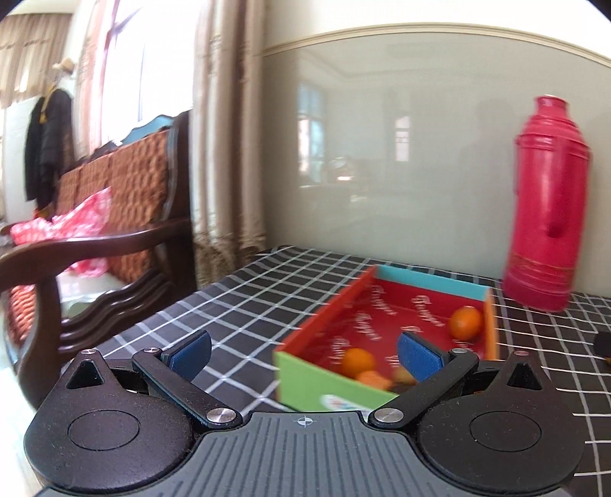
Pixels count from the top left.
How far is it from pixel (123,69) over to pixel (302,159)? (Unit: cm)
143.1
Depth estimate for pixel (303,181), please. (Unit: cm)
67.6
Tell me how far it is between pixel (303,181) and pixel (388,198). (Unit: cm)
21.2
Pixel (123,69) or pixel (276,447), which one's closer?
pixel (276,447)
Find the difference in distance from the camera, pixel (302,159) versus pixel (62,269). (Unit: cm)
24.1
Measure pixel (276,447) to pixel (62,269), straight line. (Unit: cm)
60.8
